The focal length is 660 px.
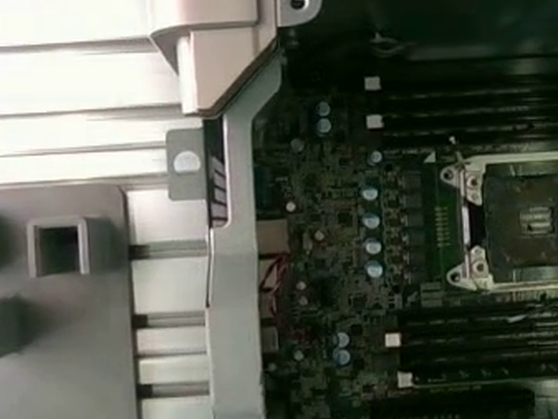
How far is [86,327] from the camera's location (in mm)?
372

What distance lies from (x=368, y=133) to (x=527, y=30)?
9.4 cm

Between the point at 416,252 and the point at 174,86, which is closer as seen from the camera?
the point at 416,252

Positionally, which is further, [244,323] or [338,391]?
[338,391]

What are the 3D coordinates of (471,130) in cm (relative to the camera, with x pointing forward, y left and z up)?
(35.7, -10.5, 4.4)

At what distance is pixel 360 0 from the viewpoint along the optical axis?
232 millimetres

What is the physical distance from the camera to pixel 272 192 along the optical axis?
1.173 ft

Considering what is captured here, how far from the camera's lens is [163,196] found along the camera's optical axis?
0.379 meters

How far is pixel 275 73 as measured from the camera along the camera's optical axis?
22.5 cm

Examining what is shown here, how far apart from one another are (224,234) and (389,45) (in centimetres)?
15.6

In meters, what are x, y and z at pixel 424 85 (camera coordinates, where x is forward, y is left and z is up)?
(0.357, -0.080, 0.068)

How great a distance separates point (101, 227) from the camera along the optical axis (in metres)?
0.359

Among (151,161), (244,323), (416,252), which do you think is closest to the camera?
(244,323)

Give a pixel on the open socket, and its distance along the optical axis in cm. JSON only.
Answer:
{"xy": [533, 222], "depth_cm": 35.5}

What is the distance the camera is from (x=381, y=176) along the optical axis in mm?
357

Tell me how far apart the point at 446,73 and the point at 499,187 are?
2.71 inches

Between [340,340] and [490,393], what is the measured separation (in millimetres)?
89

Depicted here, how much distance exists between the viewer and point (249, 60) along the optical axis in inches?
8.31
